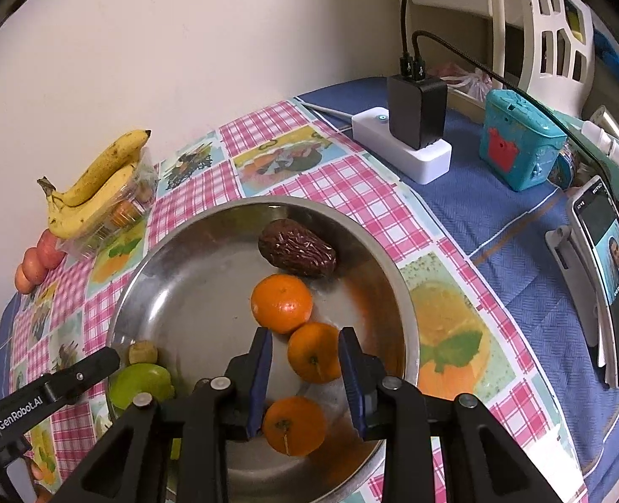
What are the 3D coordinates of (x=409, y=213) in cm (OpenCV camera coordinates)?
(8.3, -3.2, 20.3)

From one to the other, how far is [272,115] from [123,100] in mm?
261

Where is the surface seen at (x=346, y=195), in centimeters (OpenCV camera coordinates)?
(3.2, -4.9, 22.3)

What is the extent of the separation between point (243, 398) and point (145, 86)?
0.459 m

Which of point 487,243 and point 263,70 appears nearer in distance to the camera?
point 487,243

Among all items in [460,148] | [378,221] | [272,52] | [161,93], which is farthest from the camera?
[272,52]

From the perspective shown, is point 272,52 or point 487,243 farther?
point 272,52

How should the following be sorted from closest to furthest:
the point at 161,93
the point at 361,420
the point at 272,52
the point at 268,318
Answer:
the point at 361,420 < the point at 268,318 < the point at 161,93 < the point at 272,52

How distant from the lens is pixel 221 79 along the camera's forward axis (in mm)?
344

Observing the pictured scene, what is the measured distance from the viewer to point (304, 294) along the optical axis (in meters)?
0.160

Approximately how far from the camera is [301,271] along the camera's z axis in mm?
177

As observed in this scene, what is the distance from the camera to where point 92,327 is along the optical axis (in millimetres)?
212

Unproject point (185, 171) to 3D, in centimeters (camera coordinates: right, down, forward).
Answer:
(-18.5, -12.4, 34.6)

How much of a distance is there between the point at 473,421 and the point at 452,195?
0.668 feet

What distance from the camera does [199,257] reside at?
0.712ft

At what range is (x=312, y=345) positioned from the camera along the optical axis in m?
0.133

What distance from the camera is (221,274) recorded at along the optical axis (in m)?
0.212

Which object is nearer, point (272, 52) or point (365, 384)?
point (365, 384)

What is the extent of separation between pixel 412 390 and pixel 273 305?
4.03 inches

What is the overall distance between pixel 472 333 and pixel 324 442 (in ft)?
0.389

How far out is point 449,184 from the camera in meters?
0.218

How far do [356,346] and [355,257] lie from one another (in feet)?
0.261

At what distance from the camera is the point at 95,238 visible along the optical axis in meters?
0.279
